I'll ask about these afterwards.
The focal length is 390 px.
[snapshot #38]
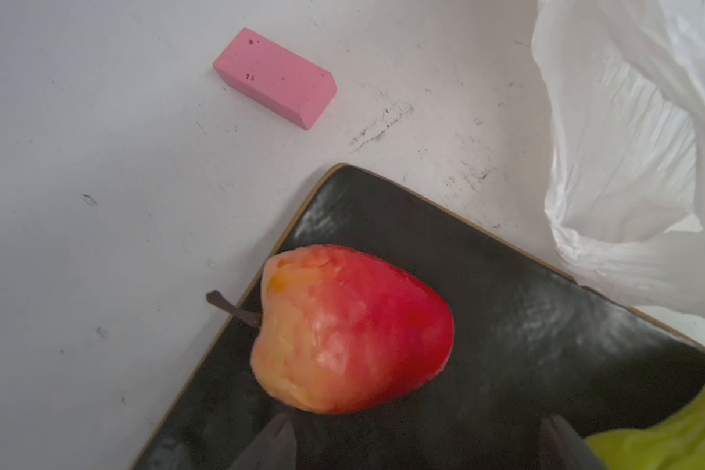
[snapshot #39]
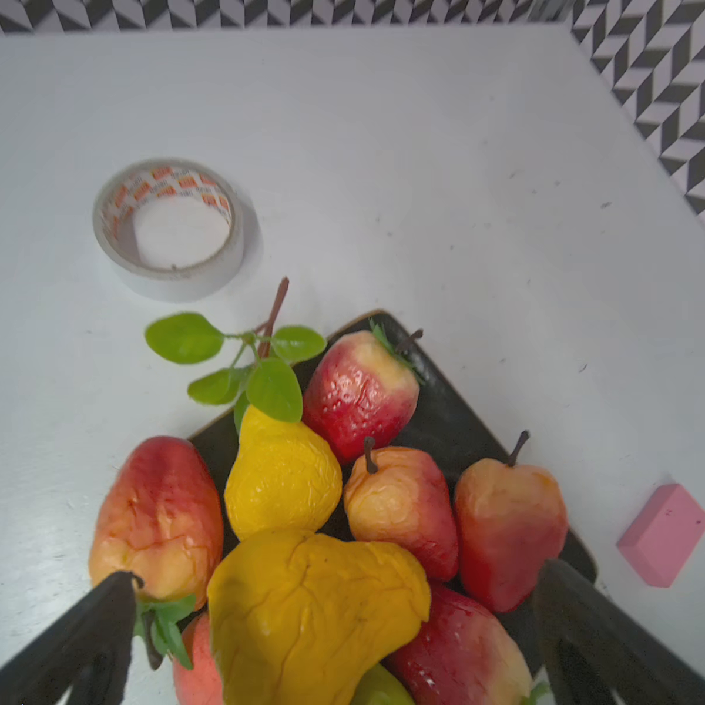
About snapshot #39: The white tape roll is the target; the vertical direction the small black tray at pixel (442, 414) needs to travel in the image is up.
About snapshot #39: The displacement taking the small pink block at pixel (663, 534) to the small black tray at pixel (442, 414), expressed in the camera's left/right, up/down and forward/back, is 14 cm left, 7 cm up and 0 cm forward.
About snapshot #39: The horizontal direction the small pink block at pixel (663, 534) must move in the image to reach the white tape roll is left.
